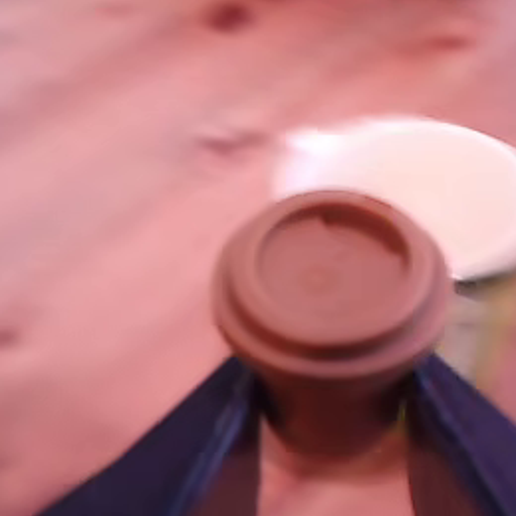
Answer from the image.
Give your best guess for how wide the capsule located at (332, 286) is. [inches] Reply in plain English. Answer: The capsule located at (332, 286) has a width of 1.1 in.
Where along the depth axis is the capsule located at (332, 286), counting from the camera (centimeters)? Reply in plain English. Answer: In this image, the depth of the capsule located at (332, 286) is roughly 11.2 cm.
